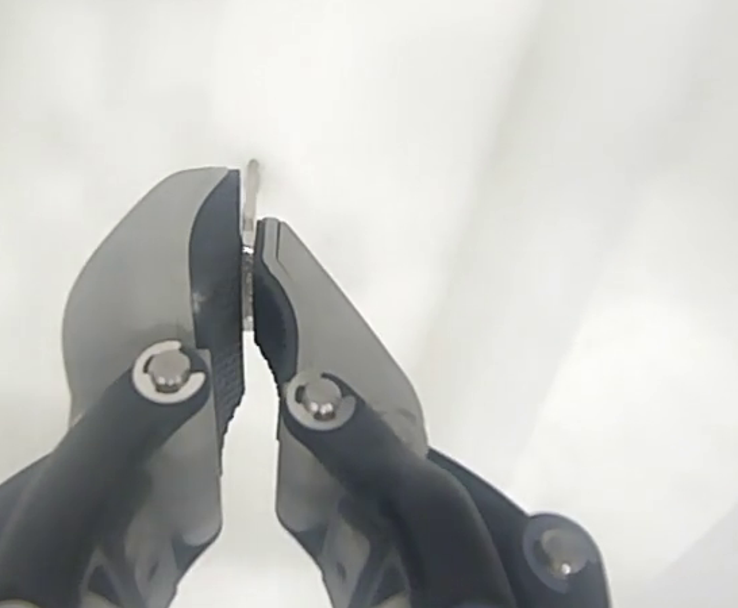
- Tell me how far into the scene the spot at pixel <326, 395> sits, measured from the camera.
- Its depth is about 9.2 centimeters.
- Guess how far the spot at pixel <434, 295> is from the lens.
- I'd estimate 22.8 centimeters.
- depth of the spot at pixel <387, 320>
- Roughly 23.1 centimeters from the viewpoint.
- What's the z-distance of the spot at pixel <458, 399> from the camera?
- Roughly 25.9 centimeters from the viewpoint.
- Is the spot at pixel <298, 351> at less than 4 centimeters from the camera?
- No
